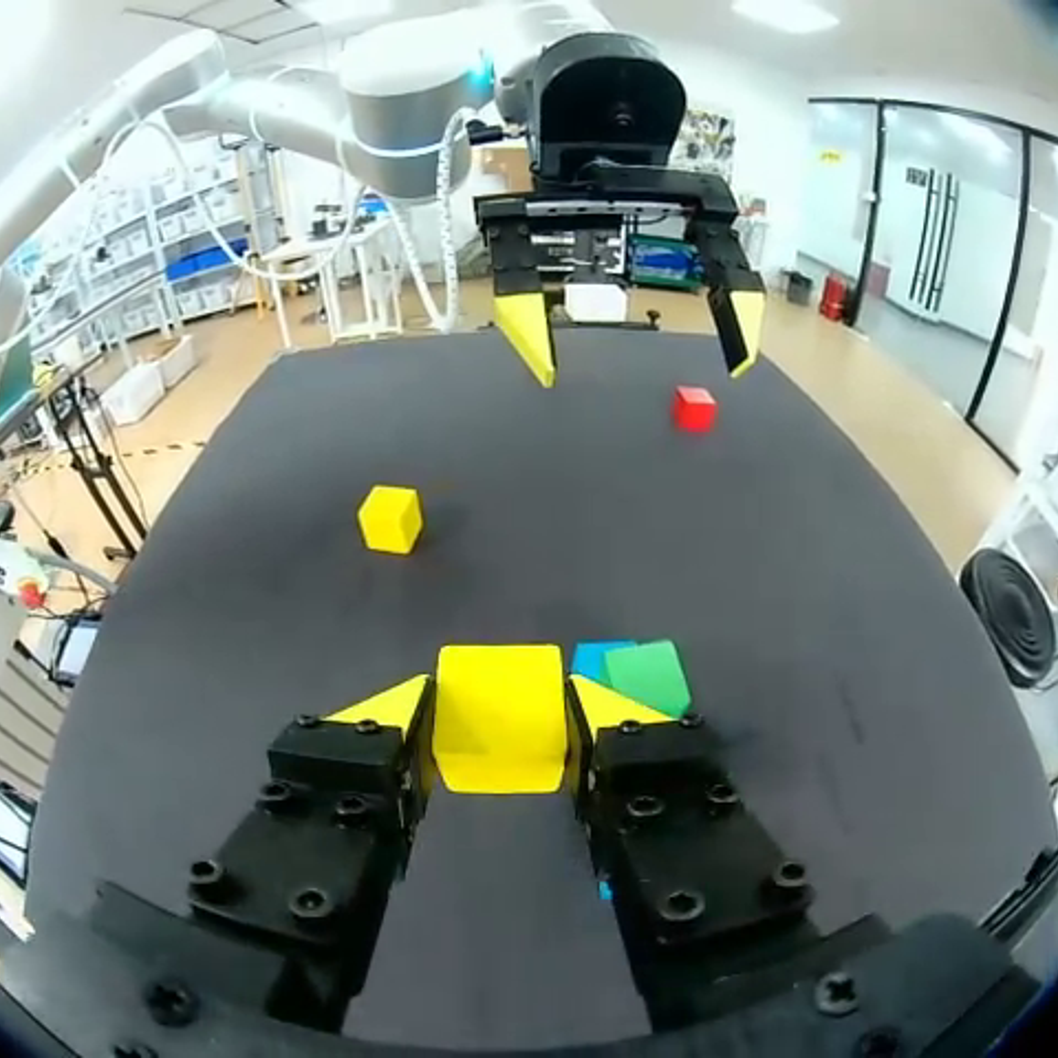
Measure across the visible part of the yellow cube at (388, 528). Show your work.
Actual span ≈ 4.3 cm
Edges: (386, 553), (393, 487)
Span in pixels = √((393 - 386)² + (553 - 487)²) = 66 px
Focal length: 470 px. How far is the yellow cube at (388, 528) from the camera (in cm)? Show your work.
Distance from the camera = focal length × actual span / span in pixels = 470 × 4.3 / 66 = 30.6 cm
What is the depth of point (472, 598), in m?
0.270
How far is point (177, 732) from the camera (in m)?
0.190
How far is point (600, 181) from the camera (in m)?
0.182
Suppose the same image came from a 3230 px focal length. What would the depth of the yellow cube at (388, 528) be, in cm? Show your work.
Distance from the camera = focal length × actual span / span in pixels = 3230 × 4.3 / 66 = 210.4 cm
